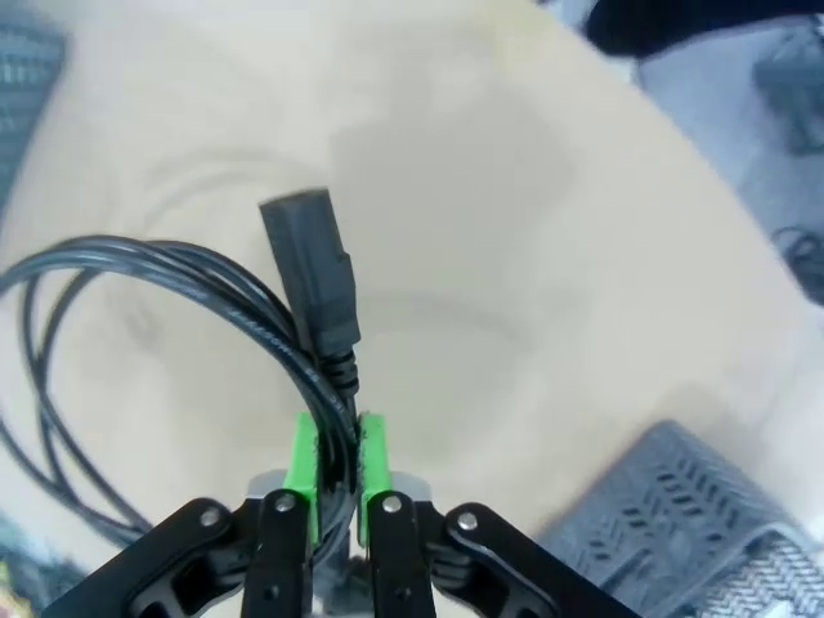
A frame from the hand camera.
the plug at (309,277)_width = 17 millimeters
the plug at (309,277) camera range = 115 millimeters
